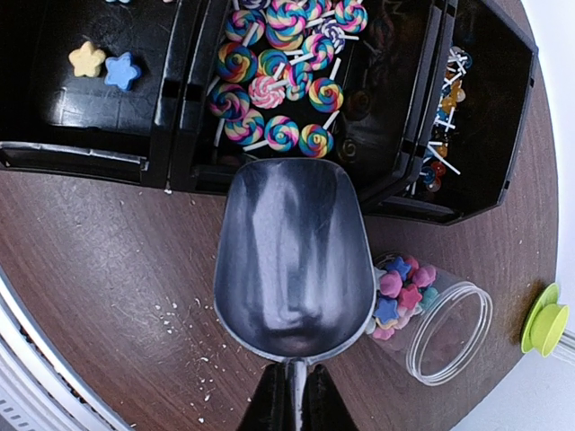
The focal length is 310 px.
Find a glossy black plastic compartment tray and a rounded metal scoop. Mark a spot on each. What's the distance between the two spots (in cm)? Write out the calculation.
Glossy black plastic compartment tray: pixel (184, 100), depth ≈ 11.5 cm
Rounded metal scoop: pixel (292, 260), depth ≈ 11.5 cm
Difference in the image plane ≈ 7.9 cm
Depth difference = 11.5 − 11.5 = 0.0 cm
Straight-line distance = √(difference in the image plane² + depth difference²) = √(7.9² + 0.0²) = 7.9 cm
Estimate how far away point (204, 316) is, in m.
0.223
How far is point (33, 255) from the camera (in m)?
0.168
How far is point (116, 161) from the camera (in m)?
0.144
